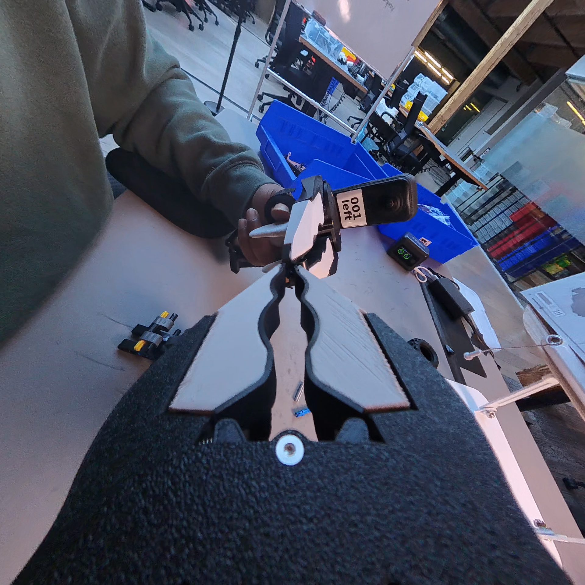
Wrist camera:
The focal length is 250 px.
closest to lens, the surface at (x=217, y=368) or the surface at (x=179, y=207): The surface at (x=217, y=368).
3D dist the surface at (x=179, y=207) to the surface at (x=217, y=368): 0.305 metres.
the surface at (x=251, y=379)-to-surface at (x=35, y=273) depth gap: 0.124 metres.
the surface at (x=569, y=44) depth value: 4.346 metres.
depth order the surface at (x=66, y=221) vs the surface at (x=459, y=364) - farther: The surface at (x=459, y=364).
